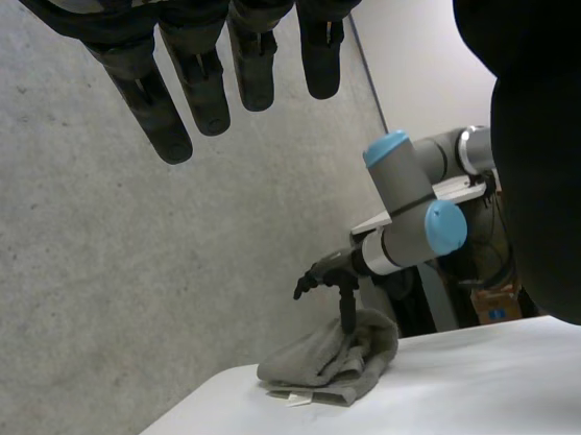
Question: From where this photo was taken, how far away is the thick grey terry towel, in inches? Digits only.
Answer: 24.6

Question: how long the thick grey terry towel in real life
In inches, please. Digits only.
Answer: 8.3

